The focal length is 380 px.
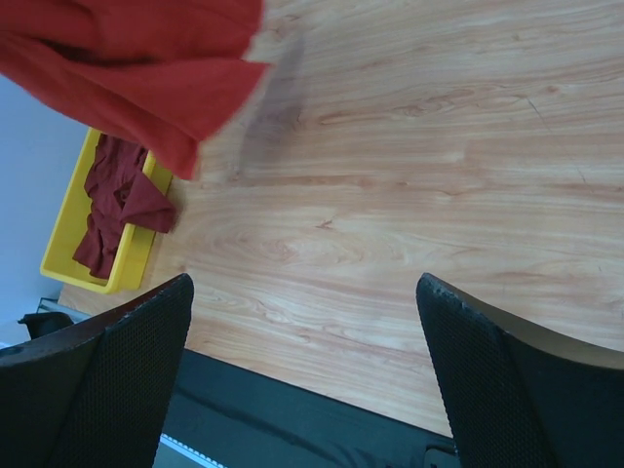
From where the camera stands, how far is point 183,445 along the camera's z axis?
0.508m

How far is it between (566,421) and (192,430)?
54.1 cm

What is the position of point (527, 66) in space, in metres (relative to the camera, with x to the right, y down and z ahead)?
(0.246, -0.185, 0.417)

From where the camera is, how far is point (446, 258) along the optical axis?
407 millimetres

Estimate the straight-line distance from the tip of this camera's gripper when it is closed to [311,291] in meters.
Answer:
0.336

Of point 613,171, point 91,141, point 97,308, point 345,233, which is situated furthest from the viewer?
point 91,141

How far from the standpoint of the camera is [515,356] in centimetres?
8.0

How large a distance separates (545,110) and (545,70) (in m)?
0.049

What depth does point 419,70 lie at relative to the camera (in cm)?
48.7

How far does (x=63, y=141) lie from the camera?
0.812 m

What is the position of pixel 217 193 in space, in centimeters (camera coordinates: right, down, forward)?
(-14.7, -6.4, 61.8)

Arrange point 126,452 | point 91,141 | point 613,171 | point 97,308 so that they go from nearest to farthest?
point 126,452
point 613,171
point 97,308
point 91,141

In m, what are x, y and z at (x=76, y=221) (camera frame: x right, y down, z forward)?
(-0.471, -0.022, 0.762)

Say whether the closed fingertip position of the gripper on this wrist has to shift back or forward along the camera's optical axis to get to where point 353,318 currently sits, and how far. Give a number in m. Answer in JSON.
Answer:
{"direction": "forward", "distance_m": 0.294}

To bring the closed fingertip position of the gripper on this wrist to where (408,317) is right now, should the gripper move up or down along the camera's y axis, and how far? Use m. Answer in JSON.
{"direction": "down", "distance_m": 0.072}

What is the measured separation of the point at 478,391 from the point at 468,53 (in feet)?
1.546

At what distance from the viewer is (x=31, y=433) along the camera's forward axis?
6.4cm

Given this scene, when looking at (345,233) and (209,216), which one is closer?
(345,233)

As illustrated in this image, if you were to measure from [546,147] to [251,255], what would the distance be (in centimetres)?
38.6

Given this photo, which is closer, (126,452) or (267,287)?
(126,452)

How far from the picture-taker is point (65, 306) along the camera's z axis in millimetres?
756

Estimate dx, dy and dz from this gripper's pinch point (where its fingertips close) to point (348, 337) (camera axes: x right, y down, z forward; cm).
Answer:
(4.9, 10.2, 29.0)

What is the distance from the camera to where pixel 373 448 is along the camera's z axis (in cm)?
38.9

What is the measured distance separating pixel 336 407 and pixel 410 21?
50.7 centimetres

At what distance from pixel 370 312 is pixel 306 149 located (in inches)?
9.91

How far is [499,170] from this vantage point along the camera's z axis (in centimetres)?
40.3
